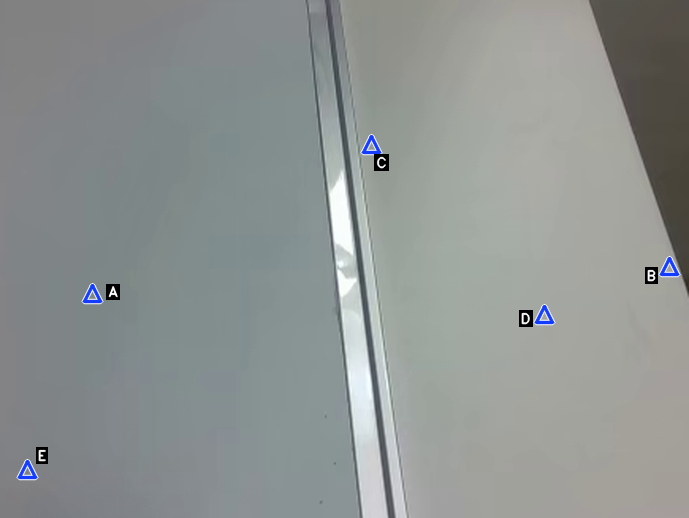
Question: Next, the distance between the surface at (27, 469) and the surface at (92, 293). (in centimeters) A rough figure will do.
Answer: 8

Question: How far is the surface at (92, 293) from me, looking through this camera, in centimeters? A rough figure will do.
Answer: 41

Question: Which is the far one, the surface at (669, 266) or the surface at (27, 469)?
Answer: surface at (669, 266)

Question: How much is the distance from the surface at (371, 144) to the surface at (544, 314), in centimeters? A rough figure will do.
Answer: 12

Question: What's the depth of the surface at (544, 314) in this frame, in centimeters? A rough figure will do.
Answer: 43

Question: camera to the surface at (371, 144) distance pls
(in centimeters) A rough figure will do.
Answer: 48

